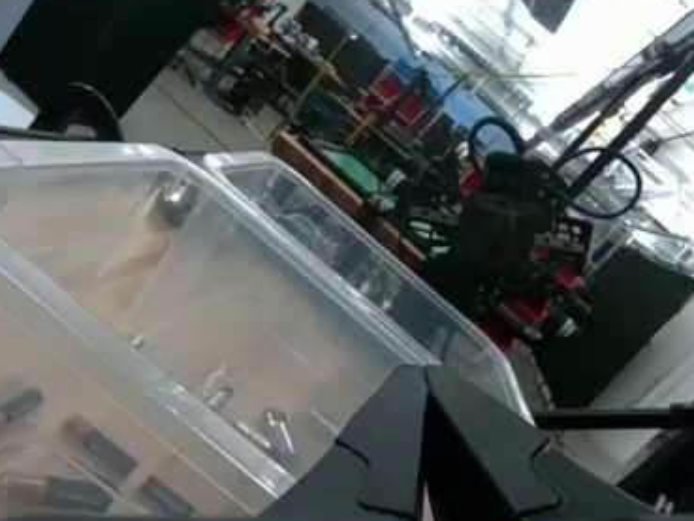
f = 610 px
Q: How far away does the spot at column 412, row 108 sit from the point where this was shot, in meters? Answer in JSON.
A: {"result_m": 4.85}
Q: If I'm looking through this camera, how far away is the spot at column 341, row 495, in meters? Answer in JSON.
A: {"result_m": 0.06}
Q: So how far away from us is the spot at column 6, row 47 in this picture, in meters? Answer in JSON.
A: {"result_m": 3.05}
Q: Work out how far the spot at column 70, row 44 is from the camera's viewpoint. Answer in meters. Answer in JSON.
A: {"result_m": 3.13}
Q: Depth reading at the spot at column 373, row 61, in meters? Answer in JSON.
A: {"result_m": 4.91}
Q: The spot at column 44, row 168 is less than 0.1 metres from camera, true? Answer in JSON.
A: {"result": false}
